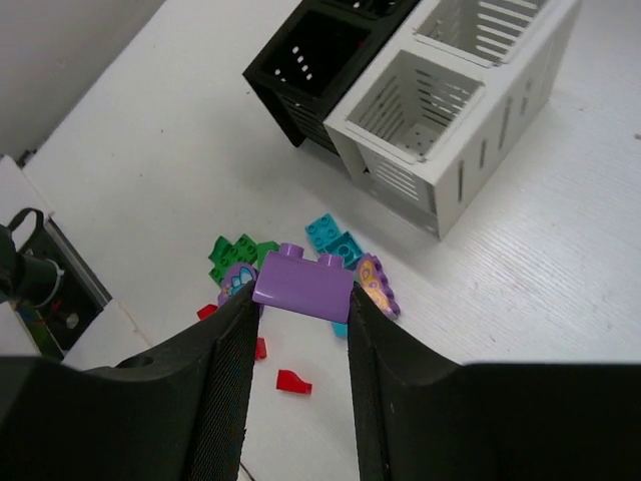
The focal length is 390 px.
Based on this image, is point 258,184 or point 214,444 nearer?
point 214,444

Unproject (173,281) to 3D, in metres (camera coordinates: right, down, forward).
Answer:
(-0.181, 0.043, 0.480)

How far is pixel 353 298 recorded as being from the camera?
125 millimetres

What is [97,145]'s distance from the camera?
60.8cm

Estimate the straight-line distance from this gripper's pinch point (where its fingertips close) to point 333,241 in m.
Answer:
0.254

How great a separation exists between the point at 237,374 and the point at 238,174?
1.383 ft

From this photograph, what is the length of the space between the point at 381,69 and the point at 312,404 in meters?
0.309

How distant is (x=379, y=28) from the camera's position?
13.00 inches

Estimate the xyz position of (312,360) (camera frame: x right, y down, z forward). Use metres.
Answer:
(-0.008, 0.115, 0.395)

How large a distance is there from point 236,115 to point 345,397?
38.3 centimetres

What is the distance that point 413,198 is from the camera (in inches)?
14.77

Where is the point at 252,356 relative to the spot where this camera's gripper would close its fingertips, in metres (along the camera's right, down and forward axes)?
(-0.015, 0.018, -0.027)

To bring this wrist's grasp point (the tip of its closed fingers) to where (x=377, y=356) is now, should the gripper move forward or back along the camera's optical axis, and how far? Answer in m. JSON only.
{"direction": "back", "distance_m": 0.069}

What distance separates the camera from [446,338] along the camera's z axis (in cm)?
36.1

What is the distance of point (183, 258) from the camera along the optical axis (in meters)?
0.486

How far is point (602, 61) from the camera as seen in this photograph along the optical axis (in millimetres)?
393

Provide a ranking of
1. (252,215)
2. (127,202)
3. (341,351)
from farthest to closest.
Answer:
(127,202), (252,215), (341,351)

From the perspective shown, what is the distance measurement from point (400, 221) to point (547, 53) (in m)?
0.190

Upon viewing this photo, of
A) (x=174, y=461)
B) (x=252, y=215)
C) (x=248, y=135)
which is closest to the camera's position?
(x=174, y=461)

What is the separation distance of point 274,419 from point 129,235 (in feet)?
1.031

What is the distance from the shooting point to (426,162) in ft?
0.920

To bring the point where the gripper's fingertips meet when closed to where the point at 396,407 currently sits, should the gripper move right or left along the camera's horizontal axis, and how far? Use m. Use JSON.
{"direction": "right", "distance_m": 0.017}

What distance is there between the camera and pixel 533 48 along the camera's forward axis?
0.922 feet

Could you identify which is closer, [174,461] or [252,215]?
[174,461]

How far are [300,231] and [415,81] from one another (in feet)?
0.639

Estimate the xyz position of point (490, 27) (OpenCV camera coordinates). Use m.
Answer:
(0.157, -0.202, 0.359)

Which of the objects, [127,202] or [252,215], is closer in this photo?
[252,215]
